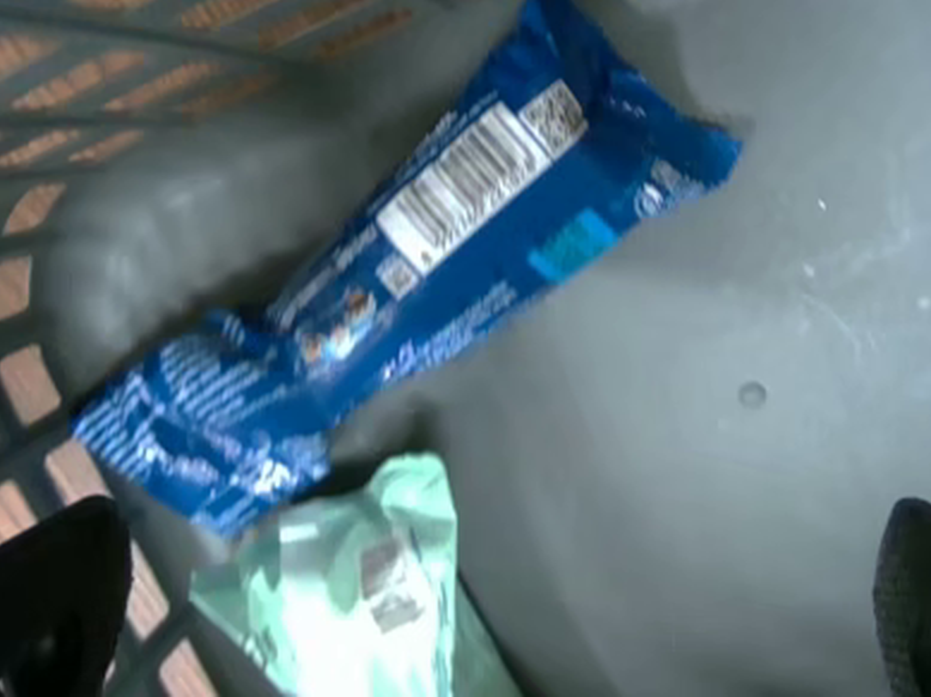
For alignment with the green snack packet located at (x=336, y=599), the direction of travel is left.
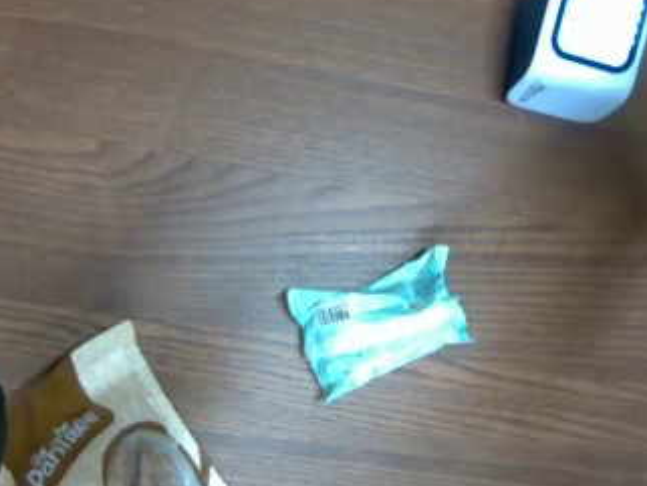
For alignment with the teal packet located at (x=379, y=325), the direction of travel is right.
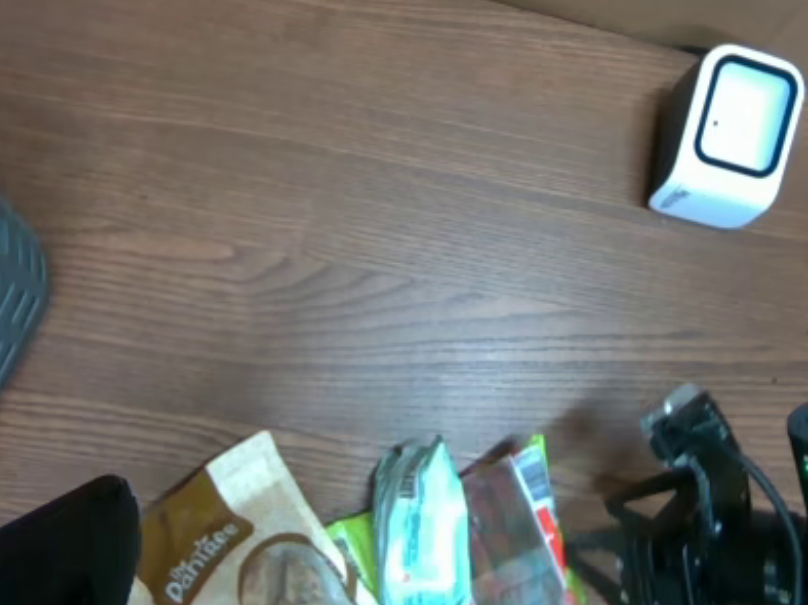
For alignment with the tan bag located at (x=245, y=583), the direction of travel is left.
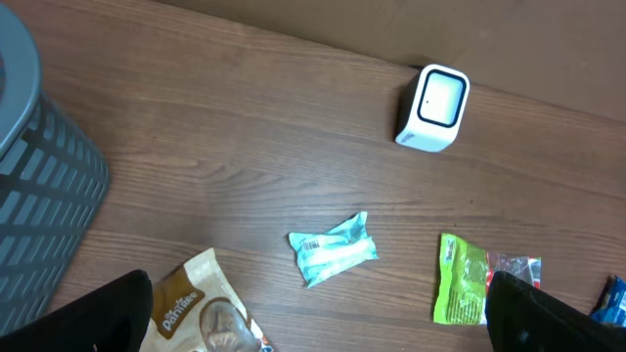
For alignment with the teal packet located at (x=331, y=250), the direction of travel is right.
